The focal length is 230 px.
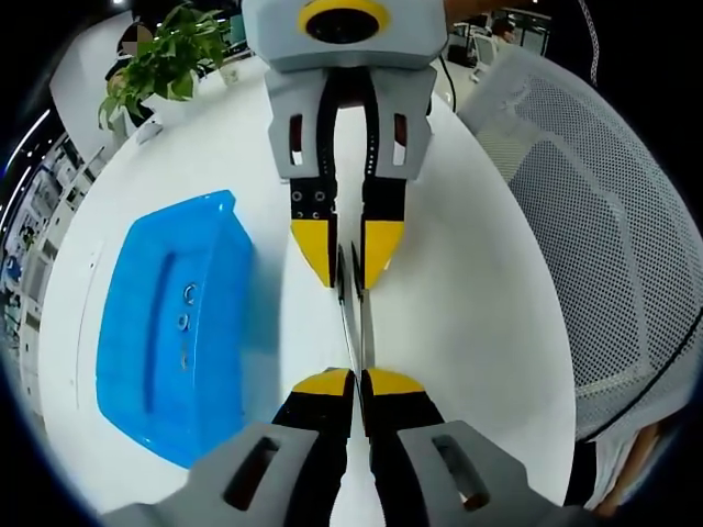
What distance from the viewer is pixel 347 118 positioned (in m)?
0.269

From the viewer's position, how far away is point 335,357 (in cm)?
13.2

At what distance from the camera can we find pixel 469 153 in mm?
223

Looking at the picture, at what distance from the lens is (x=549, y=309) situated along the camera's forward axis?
13.2 cm

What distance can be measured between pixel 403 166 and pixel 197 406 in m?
0.157

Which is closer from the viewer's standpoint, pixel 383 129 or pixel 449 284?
pixel 383 129

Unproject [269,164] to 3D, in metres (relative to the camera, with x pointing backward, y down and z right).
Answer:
(-0.227, -0.111, -0.094)

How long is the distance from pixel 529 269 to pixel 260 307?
0.686ft

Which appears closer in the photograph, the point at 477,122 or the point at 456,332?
the point at 456,332

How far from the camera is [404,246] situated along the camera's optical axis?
0.166 m

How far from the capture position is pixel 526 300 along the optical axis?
0.139 meters

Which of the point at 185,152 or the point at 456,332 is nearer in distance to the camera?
the point at 456,332

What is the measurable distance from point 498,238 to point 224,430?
237mm

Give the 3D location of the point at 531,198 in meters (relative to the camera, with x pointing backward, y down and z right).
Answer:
(-0.212, -0.080, 0.212)

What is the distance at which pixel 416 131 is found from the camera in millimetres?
96

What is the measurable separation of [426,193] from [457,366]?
14.2cm

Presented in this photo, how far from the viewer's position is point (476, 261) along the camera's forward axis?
0.157m

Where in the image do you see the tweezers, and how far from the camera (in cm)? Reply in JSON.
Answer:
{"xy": [366, 329], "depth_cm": 13.9}
